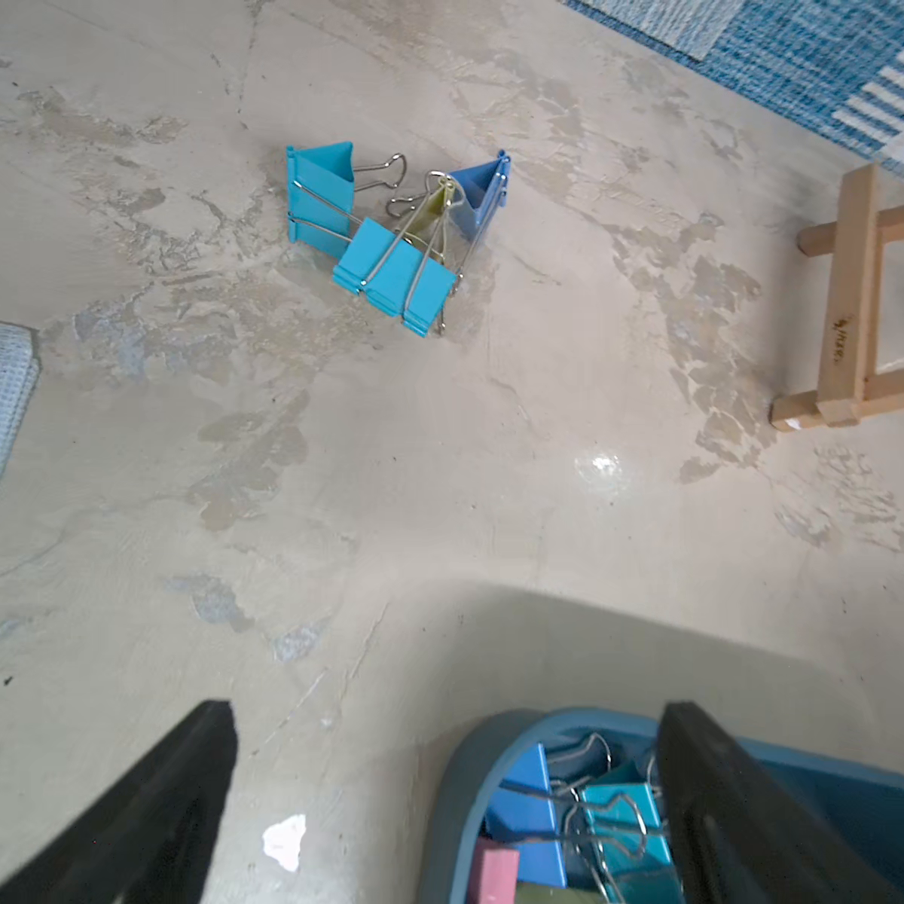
(1) Robot: what's my move to the blue binder clip @ [322, 186] in my own frame, on all axes in cm? Round it. Don't use digits.
Solution: Left six centimetres, up eight centimetres, forward nineteen centimetres
